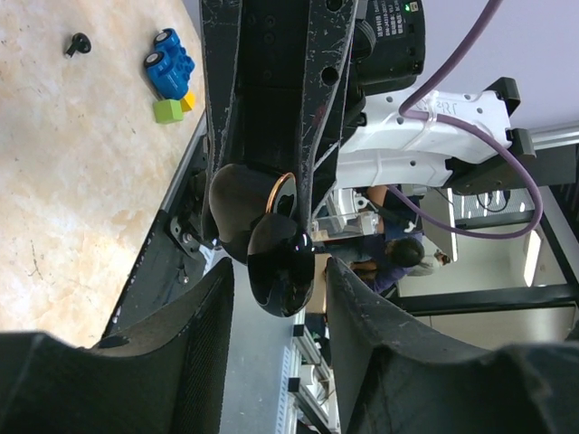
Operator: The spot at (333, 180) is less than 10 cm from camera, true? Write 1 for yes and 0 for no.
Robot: 0
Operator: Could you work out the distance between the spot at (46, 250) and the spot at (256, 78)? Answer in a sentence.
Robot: The distance of the spot at (46, 250) from the spot at (256, 78) is about 23.7 cm.
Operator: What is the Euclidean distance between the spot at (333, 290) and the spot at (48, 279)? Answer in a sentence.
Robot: As the crow flies, the spot at (333, 290) to the spot at (48, 279) is 28.3 cm.
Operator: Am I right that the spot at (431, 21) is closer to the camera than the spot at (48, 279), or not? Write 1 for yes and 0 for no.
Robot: 0
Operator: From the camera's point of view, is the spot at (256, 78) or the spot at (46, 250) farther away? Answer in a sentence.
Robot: Seen from the camera, of the spot at (46, 250) and the spot at (256, 78) the further one is the spot at (46, 250).
